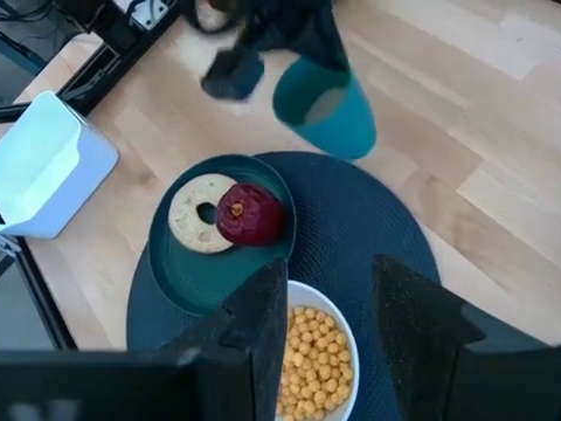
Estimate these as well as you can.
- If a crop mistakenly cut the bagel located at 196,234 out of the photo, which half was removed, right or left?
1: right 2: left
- 2
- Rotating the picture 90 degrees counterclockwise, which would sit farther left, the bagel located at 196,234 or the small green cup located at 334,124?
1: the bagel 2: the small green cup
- 2
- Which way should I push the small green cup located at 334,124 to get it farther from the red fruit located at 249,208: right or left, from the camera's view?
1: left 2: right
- 2
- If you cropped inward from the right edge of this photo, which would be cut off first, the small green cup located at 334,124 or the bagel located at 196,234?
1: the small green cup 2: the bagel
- 1
